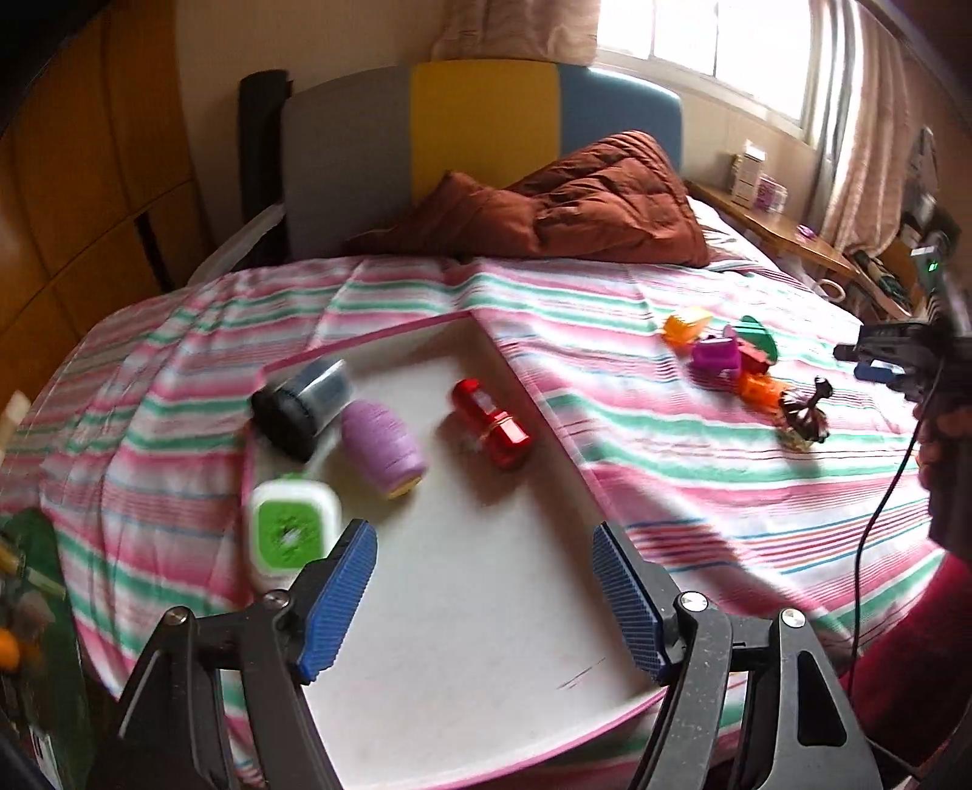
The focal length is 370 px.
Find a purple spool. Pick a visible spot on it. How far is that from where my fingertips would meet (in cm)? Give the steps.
Where the fingertips would meet: pixel (482, 521), depth: about 13.1 cm
Purple spool: pixel (383, 447), depth: about 21.2 cm
Forward = object depth - fingertip depth = 21.2 - 13.1 = 8.1 cm
Right of the fingertips: about -5.7 cm
Down from the fingertips: about -2.1 cm
Total distance = sqrt(forward^2 + right^2 + down^2) = sqrt(8.1^2 + (-5.7)^2 + (-2.1)^2) = 10.1 cm
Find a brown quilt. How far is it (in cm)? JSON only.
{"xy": [578, 201], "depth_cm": 43.6}
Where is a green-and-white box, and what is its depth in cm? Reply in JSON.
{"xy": [292, 529], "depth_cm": 15.8}
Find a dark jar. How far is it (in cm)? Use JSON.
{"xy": [304, 401], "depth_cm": 21.6}
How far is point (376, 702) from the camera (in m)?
0.141
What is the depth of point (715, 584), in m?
0.178
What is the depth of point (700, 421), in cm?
26.9
